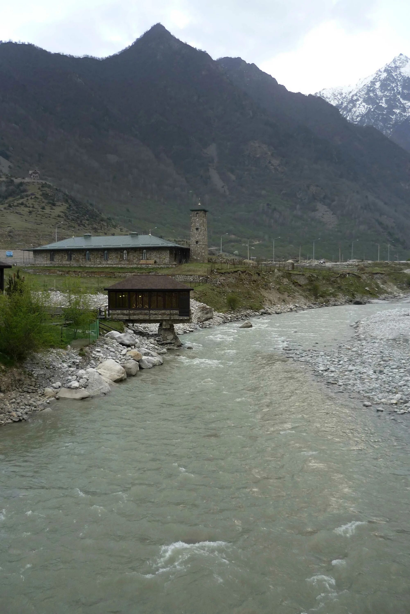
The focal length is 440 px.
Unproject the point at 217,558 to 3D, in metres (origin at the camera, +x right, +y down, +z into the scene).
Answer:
(0.30, 6.22, 10.98)

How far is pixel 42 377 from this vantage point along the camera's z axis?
2397 centimetres

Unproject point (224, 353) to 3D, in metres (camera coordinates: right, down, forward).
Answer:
(1.56, 3.67, 35.25)

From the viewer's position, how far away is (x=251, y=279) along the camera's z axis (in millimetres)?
74812

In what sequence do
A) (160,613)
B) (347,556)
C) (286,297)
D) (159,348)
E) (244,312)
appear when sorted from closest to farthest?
(160,613) → (347,556) → (159,348) → (244,312) → (286,297)

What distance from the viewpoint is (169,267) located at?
7850 centimetres

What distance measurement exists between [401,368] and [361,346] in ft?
30.3

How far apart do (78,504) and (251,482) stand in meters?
5.39

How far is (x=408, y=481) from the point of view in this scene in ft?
46.6

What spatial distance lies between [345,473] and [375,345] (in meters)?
24.0

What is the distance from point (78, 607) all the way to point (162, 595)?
1.80 metres

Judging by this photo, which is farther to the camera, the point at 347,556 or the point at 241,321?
the point at 241,321

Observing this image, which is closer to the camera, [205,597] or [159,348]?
[205,597]

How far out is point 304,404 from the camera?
2206 centimetres

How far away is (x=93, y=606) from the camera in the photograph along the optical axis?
949 cm

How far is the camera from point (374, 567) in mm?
10648

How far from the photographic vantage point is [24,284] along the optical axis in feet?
85.1

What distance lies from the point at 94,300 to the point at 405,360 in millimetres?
31428

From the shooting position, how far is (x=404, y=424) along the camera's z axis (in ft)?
62.6

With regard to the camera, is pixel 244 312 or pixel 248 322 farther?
pixel 244 312

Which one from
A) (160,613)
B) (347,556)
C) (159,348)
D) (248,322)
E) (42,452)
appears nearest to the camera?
(160,613)

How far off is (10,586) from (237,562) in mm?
5262

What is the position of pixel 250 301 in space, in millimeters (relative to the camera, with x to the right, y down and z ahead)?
(7081, -838, 68438)
